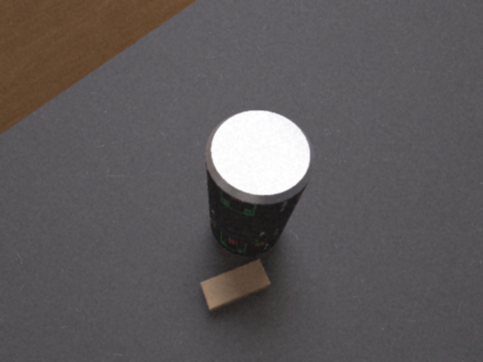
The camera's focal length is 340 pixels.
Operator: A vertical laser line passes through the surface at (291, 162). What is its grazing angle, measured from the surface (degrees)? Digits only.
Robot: 90
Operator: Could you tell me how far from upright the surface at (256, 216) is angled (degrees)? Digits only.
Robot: 0
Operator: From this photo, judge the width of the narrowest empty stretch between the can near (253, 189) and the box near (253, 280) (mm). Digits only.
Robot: 6
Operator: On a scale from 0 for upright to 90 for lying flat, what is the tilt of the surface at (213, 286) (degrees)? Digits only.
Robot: 90
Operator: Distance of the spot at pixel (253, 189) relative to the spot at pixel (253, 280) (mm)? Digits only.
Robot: 109
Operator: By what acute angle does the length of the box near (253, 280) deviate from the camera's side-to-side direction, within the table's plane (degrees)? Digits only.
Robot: 23
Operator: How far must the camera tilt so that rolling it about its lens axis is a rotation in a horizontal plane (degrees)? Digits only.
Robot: 27
